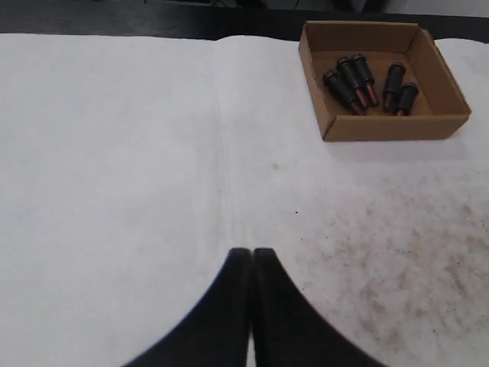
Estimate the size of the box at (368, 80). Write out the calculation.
Real size ≈ 16.9 cm
Opposite edges: (307, 81), (453, 79)
Apparent size = √((453 − 307)² + (81 − 79)²) = 146 px
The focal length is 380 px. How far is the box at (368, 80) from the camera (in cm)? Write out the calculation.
Depth = focal length × real size ÷ apparent size = 380 × 16.9 ÷ 146 = 44.0 cm
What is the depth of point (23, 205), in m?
0.329
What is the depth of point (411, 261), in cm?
35.0
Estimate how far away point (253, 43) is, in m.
0.483
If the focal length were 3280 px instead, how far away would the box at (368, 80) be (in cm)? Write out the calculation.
Depth = focal length × real size ÷ apparent size = 3280 × 16.9 ÷ 146 = 379.7 cm
